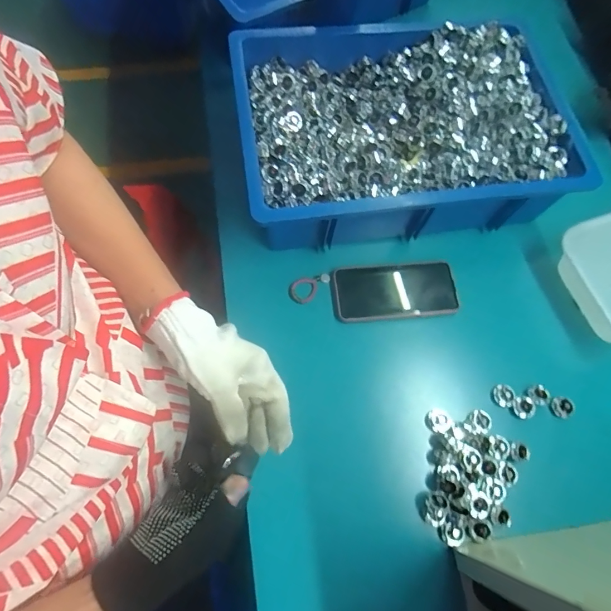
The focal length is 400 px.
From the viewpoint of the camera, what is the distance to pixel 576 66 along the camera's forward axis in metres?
0.787

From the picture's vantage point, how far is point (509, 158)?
561 millimetres

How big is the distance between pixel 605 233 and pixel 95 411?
709 mm

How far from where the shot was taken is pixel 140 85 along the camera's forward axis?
1.769 meters

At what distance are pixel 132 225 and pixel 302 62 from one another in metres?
0.430

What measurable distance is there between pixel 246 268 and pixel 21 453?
449 millimetres

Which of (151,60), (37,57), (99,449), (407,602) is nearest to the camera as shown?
(99,449)

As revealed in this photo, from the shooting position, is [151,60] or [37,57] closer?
[37,57]

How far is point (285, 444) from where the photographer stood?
1.214 feet

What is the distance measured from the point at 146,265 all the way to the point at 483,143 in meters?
0.475

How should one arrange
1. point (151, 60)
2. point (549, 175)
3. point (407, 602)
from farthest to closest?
point (151, 60), point (549, 175), point (407, 602)

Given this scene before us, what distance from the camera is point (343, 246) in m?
0.593

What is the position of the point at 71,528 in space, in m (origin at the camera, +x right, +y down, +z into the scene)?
(-0.164, 0.156, 0.281)

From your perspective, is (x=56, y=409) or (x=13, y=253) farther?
(x=56, y=409)

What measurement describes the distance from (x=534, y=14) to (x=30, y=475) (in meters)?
1.281

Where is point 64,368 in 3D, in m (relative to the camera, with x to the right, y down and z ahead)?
(-0.144, 0.037, 0.240)

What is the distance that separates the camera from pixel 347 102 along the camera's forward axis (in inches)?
25.33

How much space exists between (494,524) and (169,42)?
76.70 inches

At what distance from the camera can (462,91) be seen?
59.9 cm

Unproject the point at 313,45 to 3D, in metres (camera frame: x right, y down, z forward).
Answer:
(0.012, -0.395, 0.610)

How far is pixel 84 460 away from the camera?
0.276 metres

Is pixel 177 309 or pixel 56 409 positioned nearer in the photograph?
pixel 56 409

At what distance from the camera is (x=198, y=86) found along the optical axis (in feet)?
5.637
